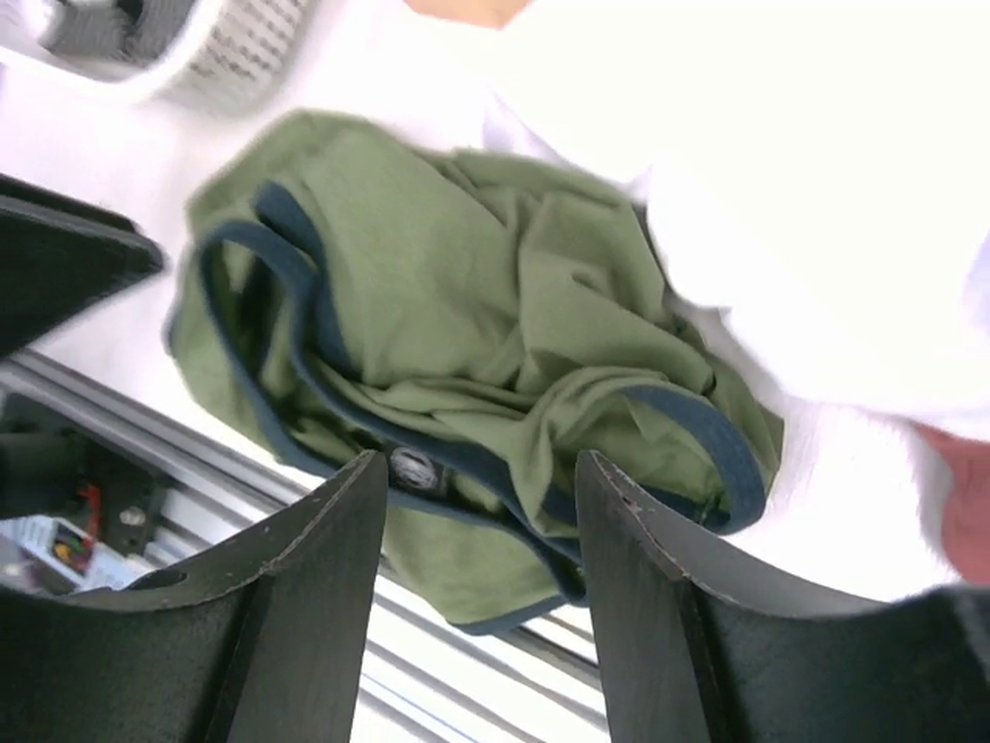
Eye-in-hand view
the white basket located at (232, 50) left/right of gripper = left
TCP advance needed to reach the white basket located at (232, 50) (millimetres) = 306
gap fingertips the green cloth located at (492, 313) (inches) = 5.9
